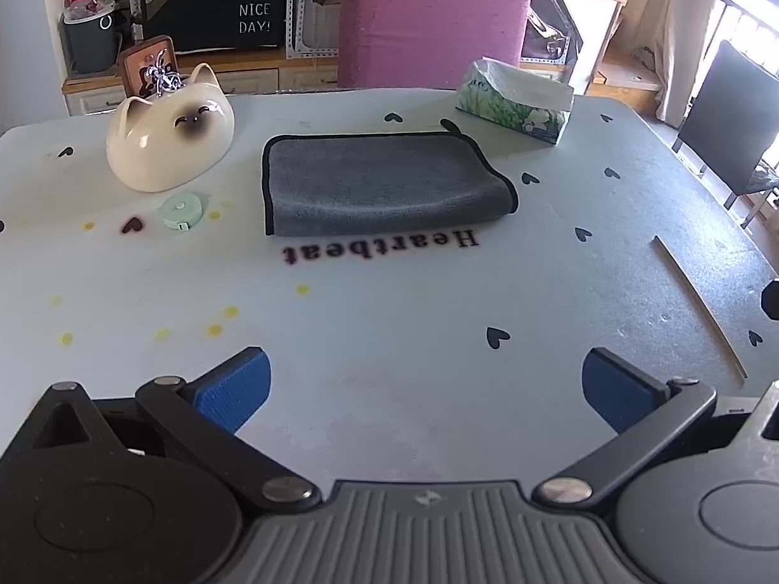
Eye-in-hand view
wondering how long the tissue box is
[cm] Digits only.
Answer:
17.6
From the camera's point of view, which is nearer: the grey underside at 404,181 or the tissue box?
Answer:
grey underside
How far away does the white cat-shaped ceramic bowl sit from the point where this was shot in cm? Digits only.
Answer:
47.7
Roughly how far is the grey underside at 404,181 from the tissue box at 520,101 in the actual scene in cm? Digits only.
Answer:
24.3
